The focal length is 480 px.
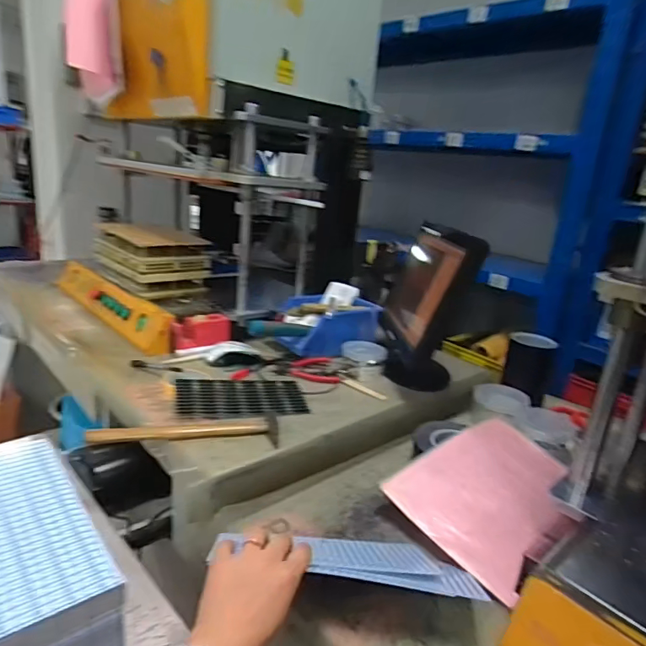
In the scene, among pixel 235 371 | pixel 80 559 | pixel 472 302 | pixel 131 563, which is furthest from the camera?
pixel 472 302

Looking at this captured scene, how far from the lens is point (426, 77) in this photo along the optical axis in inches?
80.05

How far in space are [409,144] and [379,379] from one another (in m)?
1.439

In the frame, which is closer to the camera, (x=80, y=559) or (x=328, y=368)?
(x=80, y=559)

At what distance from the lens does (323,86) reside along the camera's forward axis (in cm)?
114.7

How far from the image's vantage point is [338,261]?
4.288ft

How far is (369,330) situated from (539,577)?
0.716 metres

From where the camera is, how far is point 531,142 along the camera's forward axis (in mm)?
1660

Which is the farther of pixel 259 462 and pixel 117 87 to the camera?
pixel 117 87

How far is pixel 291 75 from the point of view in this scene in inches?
41.69

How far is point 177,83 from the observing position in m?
1.055

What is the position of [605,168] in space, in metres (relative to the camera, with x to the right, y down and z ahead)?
(0.847, -0.463, 1.444)

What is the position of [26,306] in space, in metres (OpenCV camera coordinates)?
(-0.859, -0.048, 1.397)

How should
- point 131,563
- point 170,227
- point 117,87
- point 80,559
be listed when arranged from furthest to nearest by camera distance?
1. point 170,227
2. point 117,87
3. point 131,563
4. point 80,559

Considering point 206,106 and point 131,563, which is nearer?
point 131,563

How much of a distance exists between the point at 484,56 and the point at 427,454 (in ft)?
5.573

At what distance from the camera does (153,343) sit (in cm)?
106.7

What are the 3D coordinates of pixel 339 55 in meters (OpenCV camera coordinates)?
(0.038, -0.624, 1.124)

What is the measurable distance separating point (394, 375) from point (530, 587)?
0.606m

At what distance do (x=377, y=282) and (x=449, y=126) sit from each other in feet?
3.147

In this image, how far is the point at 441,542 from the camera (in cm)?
58.0

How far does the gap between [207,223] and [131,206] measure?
0.250 m

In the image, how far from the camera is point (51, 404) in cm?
173.4
